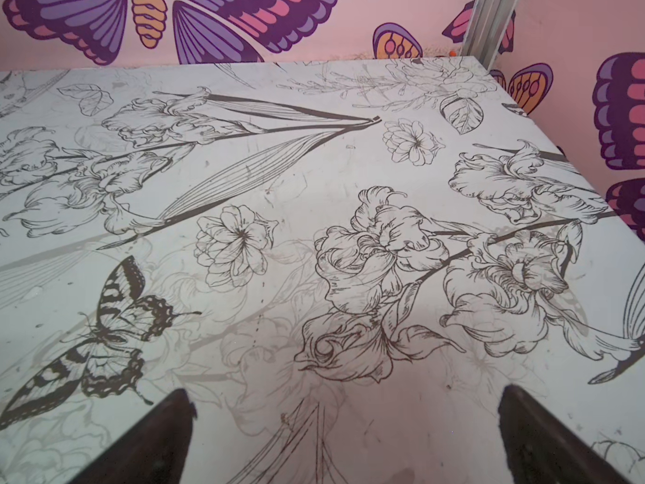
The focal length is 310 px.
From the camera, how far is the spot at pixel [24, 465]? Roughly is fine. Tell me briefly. 15 cm, roughly.
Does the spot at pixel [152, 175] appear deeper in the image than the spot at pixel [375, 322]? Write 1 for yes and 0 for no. 1
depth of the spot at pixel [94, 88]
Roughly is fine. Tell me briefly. Roughly 33 cm from the viewpoint.
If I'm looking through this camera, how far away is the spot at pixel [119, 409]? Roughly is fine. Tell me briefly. Estimated at 16 cm.
